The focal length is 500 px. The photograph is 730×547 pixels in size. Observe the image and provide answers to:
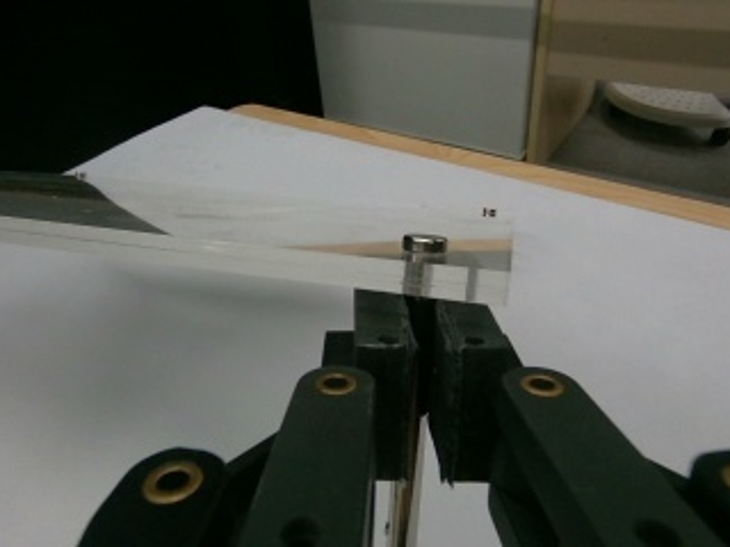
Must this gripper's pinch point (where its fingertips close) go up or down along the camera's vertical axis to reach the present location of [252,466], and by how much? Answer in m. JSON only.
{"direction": "down", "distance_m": 0.019}

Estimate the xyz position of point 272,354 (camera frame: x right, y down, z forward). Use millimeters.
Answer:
(-50, 44, 267)

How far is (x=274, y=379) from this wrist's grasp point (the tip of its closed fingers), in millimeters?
159

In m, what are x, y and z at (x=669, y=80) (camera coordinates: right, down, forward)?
(0.700, -0.443, 1.125)

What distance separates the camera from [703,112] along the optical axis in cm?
143.1

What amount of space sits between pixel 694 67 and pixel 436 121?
24.61 inches

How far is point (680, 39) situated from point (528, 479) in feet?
4.314

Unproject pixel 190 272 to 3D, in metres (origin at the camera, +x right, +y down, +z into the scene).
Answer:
(-0.116, -0.001, 0.330)

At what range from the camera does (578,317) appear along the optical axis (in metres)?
0.261

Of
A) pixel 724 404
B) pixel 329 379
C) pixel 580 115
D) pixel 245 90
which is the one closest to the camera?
pixel 329 379

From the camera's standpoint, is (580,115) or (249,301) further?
(580,115)

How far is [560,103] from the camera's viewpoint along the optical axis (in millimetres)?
1437

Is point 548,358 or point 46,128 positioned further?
point 46,128

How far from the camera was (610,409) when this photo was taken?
0.719 feet

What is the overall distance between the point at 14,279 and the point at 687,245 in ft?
1.453

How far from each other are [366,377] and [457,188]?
12.45 inches

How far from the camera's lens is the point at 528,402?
6.7 cm

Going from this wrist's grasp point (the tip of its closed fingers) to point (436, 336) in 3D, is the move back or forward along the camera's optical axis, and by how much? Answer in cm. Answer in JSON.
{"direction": "back", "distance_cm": 2.5}

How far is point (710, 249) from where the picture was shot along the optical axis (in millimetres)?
290

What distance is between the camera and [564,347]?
0.247 metres

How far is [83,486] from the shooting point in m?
0.219

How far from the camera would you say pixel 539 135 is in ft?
4.515

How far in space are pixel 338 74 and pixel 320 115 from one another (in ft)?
0.451

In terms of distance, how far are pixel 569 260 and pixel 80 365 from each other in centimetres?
28.7

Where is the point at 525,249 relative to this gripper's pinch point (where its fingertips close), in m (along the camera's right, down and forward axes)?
(0.091, -0.021, 0.196)

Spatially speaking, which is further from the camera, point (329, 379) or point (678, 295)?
point (678, 295)

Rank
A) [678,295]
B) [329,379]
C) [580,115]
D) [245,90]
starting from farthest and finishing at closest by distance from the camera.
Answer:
1. [580,115]
2. [245,90]
3. [678,295]
4. [329,379]
